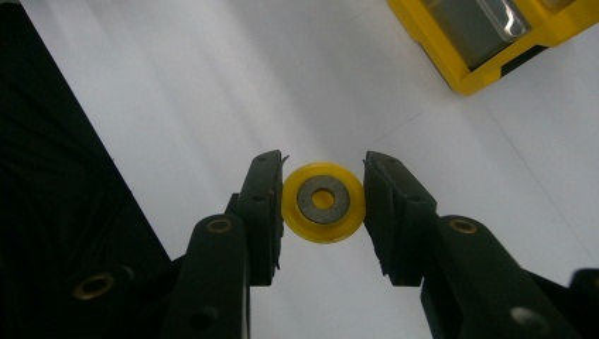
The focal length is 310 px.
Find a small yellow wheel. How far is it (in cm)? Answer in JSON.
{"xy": [322, 208], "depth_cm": 9.6}
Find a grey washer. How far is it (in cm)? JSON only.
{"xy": [321, 182], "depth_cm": 9.5}
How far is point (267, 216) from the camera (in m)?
0.075
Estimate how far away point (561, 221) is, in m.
0.299
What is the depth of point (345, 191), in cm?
9.6
